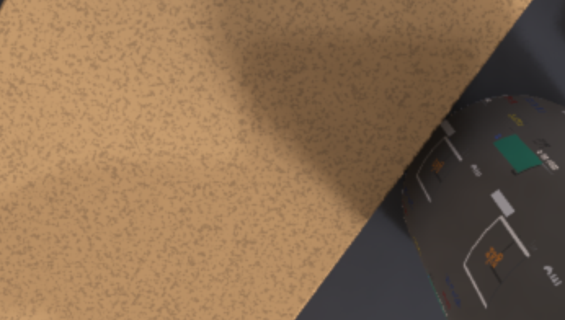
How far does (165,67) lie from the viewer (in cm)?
22.3

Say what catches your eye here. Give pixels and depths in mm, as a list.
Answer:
- box [257,17]: 219 mm

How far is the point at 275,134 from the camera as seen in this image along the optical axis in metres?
0.231

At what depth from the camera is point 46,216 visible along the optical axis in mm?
237

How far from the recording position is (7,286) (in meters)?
0.245

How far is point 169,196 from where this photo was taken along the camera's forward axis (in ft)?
0.777

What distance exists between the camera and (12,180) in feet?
0.764

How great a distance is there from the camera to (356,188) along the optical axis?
23.8 centimetres

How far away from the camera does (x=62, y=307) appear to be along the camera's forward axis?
248mm
